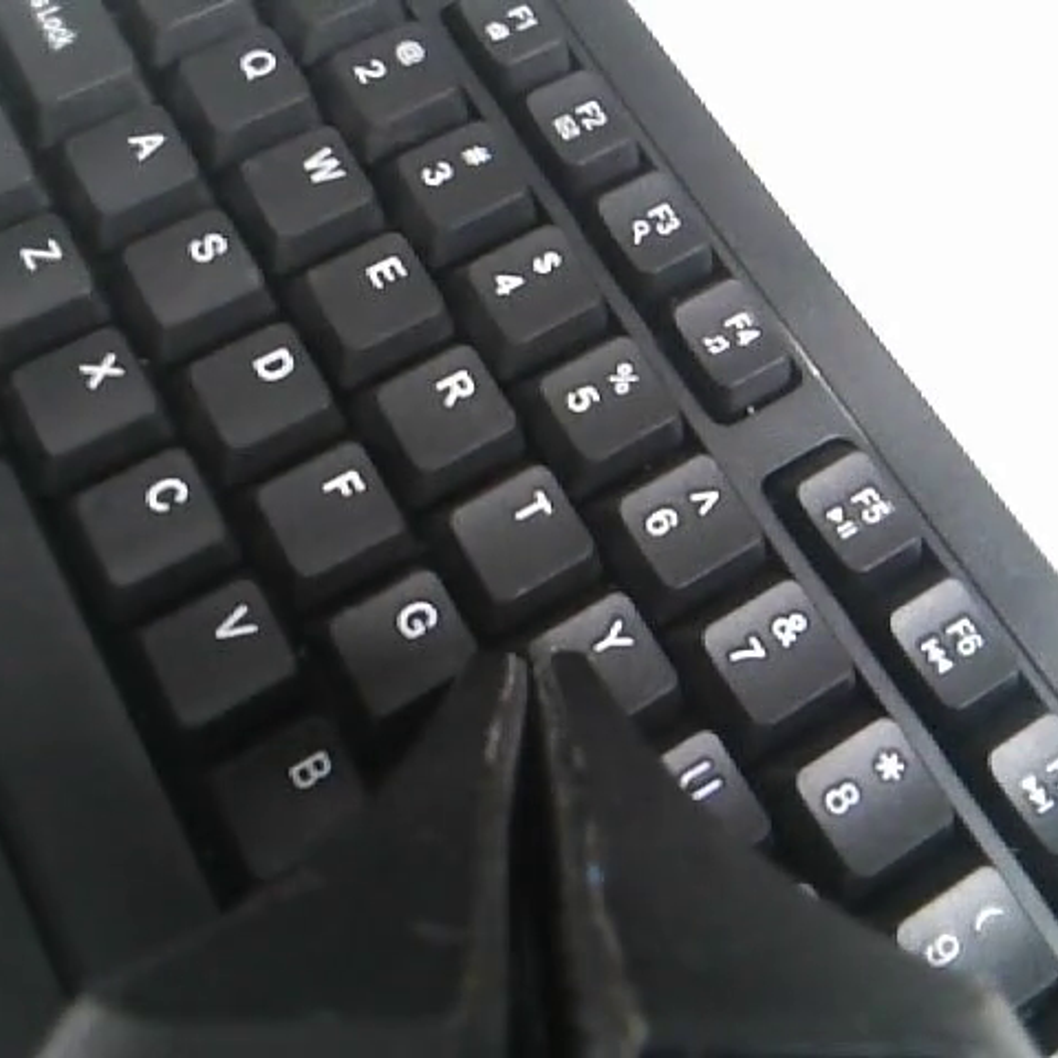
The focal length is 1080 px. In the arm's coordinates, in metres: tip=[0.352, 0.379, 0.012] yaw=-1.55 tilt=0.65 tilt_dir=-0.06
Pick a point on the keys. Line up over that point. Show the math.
Keys: at (254, 375)
Spot straight below the gripper: (524, 789)
Error right in the image: about -0.035 m
Error up in the image: about 0.050 m
Image right, in the arm's axes = (cos(yaw), sin(yaw)) = (cos(-1.55), sin(-1.55)) = (0.021, -1.000)
Image up, in the arm's axes = (-sin(yaw), cos(yaw)) = (1.000, 0.021)
Move = error right * image right + error up * image up = -0.035 * (0.021, -1.000) + 0.050 * (1.000, 0.021) = (0.049, 0.036) m
Goal = tip + move = (0.352, 0.379) + (0.049, 0.036) = (0.401, 0.415) m
Length of the move = sqrt(0.049^2 + 0.036^2) = 0.061 m
Lined up to begin with (within 0.02 m)? 0.061 >= 0.02, so no
